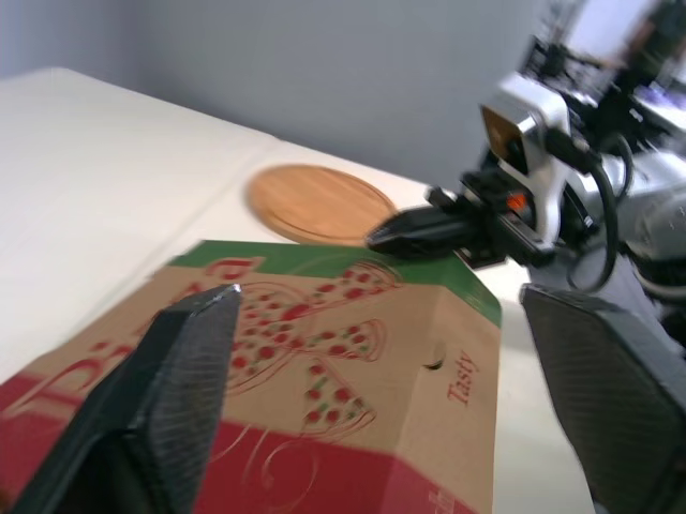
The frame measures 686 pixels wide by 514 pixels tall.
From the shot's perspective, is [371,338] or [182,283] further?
[182,283]

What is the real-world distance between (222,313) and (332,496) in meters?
0.085

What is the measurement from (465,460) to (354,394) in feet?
0.161

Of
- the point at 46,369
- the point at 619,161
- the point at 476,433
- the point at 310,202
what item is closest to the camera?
the point at 476,433

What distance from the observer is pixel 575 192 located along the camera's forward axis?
0.270m

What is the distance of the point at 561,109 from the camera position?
218 mm

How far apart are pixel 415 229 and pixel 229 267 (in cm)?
12.7

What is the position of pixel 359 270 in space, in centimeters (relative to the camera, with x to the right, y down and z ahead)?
(1.1, 0.8, 26.4)

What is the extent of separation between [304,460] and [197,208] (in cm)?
38.0

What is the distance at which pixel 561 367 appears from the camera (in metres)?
0.085

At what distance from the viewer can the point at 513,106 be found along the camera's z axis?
0.747 feet

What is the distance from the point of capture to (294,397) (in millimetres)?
179

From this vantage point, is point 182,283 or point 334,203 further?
point 334,203

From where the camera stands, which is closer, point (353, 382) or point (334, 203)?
point (353, 382)

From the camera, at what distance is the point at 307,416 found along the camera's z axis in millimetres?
169

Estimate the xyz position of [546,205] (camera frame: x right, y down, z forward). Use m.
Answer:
(0.122, -0.032, 0.251)

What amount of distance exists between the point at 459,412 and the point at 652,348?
0.118 m

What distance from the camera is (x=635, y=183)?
0.900 feet

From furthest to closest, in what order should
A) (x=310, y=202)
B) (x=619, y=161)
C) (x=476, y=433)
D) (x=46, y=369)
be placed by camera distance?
(x=310, y=202), (x=619, y=161), (x=46, y=369), (x=476, y=433)

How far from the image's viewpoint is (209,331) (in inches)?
3.20

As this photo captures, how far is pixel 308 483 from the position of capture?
0.143 meters

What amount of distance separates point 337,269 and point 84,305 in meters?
0.209

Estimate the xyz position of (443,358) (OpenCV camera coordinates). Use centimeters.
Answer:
(4.6, 4.6, 19.4)
